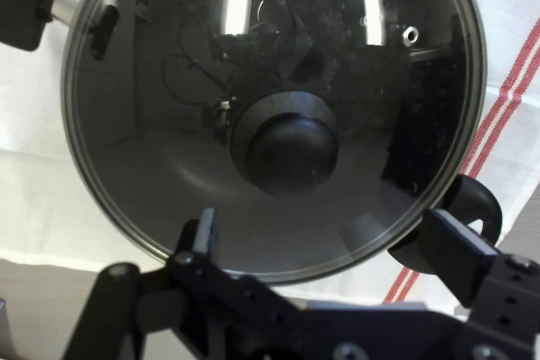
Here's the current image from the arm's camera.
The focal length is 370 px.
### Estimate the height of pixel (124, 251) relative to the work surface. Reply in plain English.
Its height is 0 millimeters.

